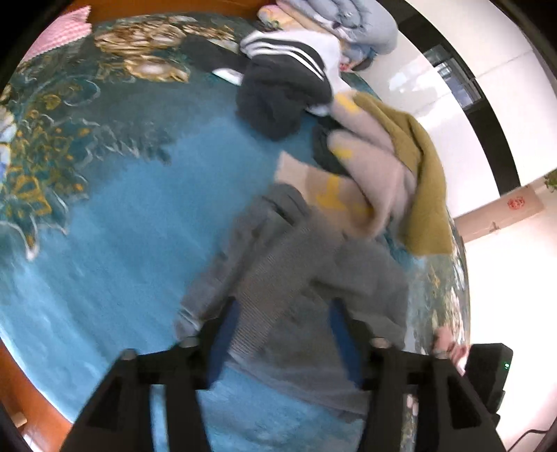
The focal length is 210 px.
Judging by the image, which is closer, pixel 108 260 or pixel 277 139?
pixel 108 260

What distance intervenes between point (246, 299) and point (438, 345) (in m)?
0.561

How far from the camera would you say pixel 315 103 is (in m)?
0.281

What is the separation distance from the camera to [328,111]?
334 millimetres

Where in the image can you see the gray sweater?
(296,278)

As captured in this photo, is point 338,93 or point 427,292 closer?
point 338,93

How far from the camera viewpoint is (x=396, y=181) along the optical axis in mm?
256

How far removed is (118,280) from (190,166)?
0.410ft

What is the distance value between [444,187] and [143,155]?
0.425 metres

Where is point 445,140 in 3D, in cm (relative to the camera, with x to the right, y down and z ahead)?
(130.2, -82.1, 117.8)

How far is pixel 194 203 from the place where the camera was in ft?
0.585

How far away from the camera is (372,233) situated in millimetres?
283

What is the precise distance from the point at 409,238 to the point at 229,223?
0.313m

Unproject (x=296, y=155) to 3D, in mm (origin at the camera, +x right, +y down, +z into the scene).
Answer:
(23, -129, 293)

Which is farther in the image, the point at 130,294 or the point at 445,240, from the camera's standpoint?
the point at 445,240

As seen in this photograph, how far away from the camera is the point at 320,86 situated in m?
0.250

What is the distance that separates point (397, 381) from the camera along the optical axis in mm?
53

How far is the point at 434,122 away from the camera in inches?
44.95
